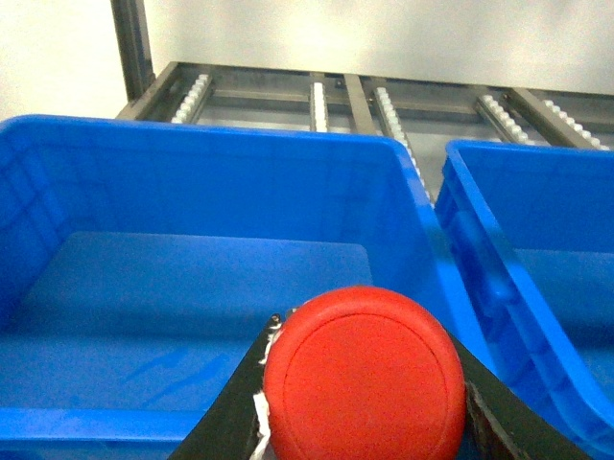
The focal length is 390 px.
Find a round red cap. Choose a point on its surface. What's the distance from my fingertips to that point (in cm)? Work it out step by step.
Where the fingertips would meet: at (350, 330), depth ≈ 10.0 cm
Round red cap: at (366, 383), depth ≈ 6.8 cm
Ahead = object depth - fingertip depth = 6.8 - 10.0 = -3.2 cm
Right of the fingertips ≈ 0.0 cm
Down from the fingertips ≈ 0.2 cm
Straight-line distance = √(ahead² + right² + down²) = √((-3.2)² + 0.0² + 0.2²) = 3.2 cm
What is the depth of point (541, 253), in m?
0.549
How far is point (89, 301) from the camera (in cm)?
43.2
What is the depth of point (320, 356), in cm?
6.9
